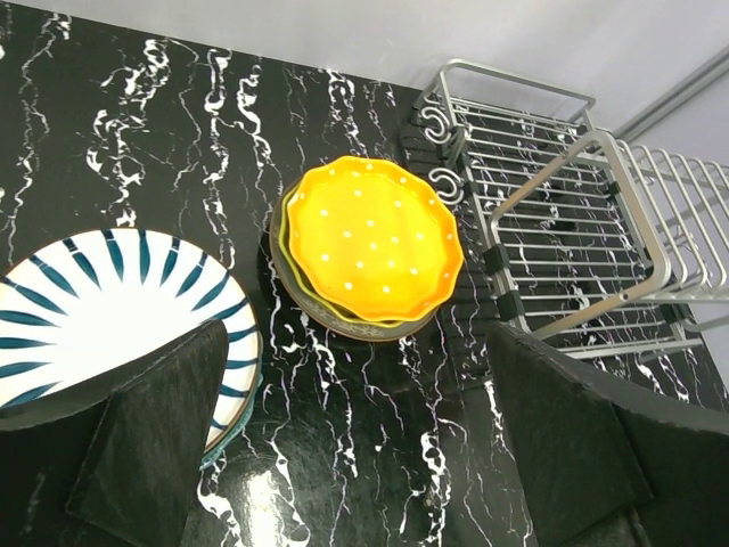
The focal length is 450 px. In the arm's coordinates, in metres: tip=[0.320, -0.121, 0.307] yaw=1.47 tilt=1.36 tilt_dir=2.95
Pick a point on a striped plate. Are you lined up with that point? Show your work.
Striped plate: at (99, 296)
Where the gripper would land if it went straight down: (237, 433)
Offset right in the picture ≈ -0.124 m
Offset up in the picture ≈ 0.095 m
Picture right, in the arm's axes = (cos(yaw), sin(yaw)) = (cos(1.47), sin(1.47)) = (0.101, 0.995)
Picture up, in the arm's axes = (-sin(yaw), cos(yaw)) = (-0.995, 0.101)
Move = offset right * picture right + offset up * picture up = -0.124 * (0.101, 0.995) + 0.095 * (-0.995, 0.101) = (-0.107, -0.114) m
Goal = tip + move = (0.320, -0.121) + (-0.107, -0.114) = (0.213, -0.235) m
Distance to move = sqrt((-0.107)^2 + (-0.114)^2) = 0.156 m
Lined up (within 0.02 m)? 0.156 >= 0.02, so no
